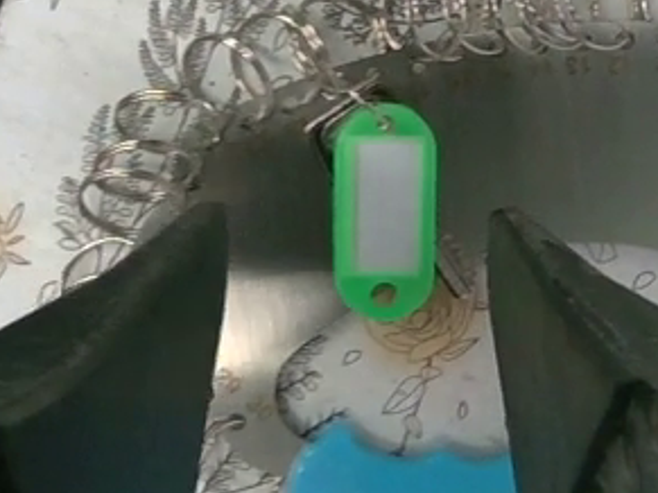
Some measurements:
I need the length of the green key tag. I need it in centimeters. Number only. 4.8
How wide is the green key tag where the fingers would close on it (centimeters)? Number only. 2.3
